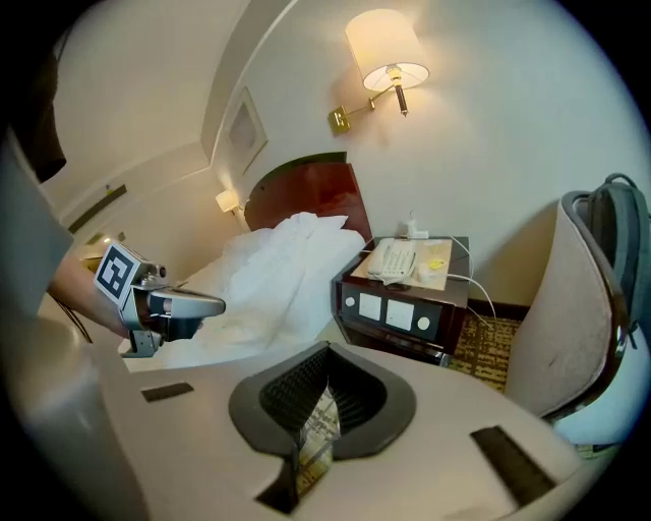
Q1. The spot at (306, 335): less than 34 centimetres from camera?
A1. No

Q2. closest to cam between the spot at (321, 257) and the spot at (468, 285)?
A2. The spot at (468, 285) is in front.

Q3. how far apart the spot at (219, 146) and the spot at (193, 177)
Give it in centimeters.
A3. They're about 97.8 centimetres apart.

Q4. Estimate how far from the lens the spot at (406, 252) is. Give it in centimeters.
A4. About 54.9 centimetres.

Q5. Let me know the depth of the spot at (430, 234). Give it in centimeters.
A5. Maybe 69.3 centimetres.

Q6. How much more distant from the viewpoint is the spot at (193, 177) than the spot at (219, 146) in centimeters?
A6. 44.2 centimetres.

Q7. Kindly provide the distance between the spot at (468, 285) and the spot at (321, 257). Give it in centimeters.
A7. 58.5 centimetres or so.

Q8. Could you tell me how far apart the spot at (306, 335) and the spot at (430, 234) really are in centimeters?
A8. Best guess: 77.9 centimetres.

